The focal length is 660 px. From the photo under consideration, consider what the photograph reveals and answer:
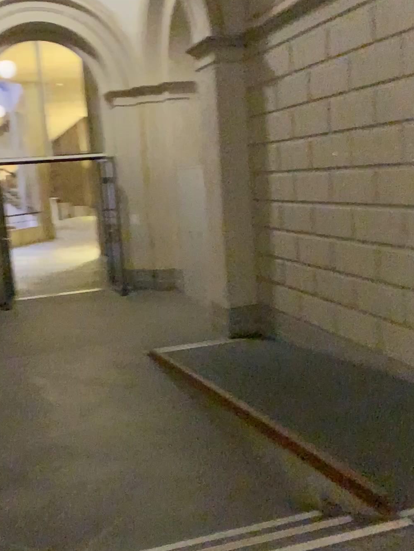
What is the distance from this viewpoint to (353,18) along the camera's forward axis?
4852 mm

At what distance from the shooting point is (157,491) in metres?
3.83

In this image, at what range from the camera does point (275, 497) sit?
363cm

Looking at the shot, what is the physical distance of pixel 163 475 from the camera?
158 inches

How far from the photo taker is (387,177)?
4.72 m

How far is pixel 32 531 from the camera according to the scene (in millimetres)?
3429

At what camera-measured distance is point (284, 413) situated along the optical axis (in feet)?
13.6

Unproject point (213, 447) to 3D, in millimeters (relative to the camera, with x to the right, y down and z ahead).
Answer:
(40, 1140, 4377)

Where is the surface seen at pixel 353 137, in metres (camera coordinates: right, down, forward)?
(1.10, -1.05, 5.04)

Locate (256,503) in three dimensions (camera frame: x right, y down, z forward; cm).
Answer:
(27, 123, 357)

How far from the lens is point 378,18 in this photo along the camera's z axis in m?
4.57

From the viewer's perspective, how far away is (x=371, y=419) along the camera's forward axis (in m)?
3.89
